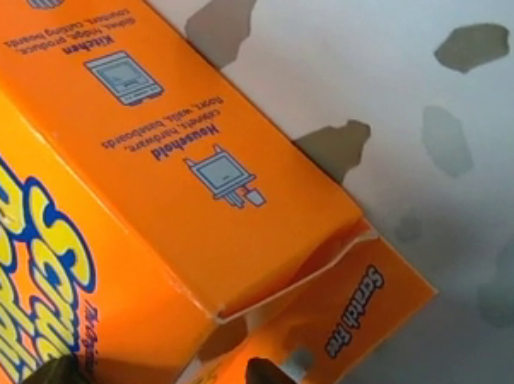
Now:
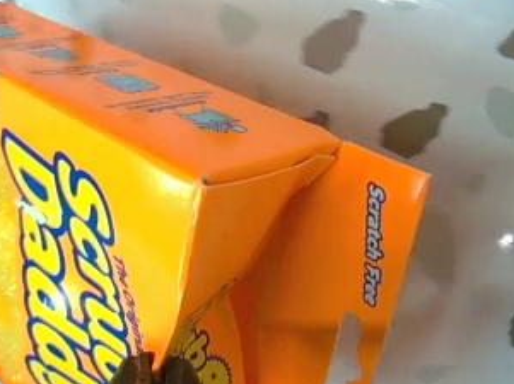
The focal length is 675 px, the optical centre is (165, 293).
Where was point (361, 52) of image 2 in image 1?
[254, 43]
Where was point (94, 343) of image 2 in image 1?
moved
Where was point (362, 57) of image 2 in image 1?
[260, 50]
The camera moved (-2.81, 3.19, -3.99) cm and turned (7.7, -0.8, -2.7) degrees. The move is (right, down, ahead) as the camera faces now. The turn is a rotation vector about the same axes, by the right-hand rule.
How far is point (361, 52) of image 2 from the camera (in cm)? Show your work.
Match in image 1: (254, 43)
Lens distortion: small
Without the rotation = (254, 43) rotated by (-7.7, 0.8, 2.7) degrees = (269, 146)
Parallax in y = 146 - 52 = 94 px
Pixels from centre = 146 - 293 = -147 px
Depth = (focal length · move down - pixels from centre · move ahead) / parallax = (675 · 3.19 - (-147) · (-3.99)) / 94 = (2153.25 - 586.53) / 94 = 1566.72 / 94 = 16.7 cm
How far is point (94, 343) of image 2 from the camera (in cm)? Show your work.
Match in image 1: it moved, so can't triangulate
Depth ≈ 15.7 cm
